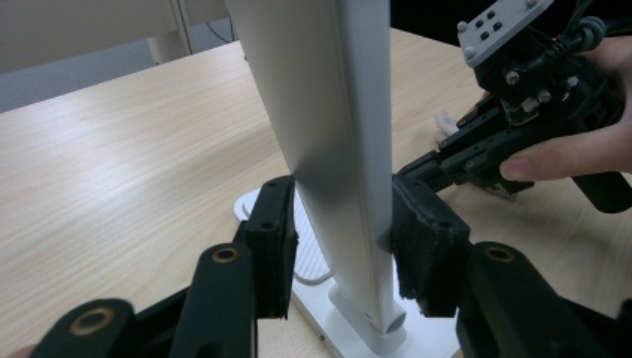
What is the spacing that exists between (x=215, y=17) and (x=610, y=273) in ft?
6.045

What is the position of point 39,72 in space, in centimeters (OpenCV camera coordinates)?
(-172.3, -67.0, 200.2)

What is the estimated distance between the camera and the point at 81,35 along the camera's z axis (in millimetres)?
1327

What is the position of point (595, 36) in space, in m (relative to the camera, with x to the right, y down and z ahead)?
(0.146, -0.075, 0.168)

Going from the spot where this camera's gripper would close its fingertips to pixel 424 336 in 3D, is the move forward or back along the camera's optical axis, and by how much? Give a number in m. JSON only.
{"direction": "forward", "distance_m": 0.063}

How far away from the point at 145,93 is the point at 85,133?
0.313 feet

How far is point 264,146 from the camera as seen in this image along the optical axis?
329 millimetres

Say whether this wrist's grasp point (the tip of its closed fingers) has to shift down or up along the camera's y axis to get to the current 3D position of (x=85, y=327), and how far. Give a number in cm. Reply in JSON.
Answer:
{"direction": "down", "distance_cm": 1.7}

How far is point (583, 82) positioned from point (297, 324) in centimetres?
21.3

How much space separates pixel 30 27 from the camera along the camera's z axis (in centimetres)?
121.0

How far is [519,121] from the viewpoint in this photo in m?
0.188

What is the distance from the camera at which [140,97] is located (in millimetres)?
408

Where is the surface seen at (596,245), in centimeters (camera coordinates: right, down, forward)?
(20.9, 4.9, 23.9)

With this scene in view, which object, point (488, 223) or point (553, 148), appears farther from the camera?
point (488, 223)

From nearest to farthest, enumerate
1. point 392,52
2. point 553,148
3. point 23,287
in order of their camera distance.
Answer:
1. point 553,148
2. point 23,287
3. point 392,52

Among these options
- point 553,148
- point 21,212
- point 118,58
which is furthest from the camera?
point 118,58

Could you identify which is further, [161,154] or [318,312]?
[161,154]

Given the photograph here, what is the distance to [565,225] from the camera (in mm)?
252

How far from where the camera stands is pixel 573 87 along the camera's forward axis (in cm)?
17.4

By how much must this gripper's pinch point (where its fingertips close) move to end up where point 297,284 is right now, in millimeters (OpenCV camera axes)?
(-21, 56, 84)

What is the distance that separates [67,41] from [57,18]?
0.085 metres

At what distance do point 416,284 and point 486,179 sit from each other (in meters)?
0.164

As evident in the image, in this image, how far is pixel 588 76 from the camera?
6.97 inches

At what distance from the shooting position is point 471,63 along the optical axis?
175mm

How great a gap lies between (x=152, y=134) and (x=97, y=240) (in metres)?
0.140

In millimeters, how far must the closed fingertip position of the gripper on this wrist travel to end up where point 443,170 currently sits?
148
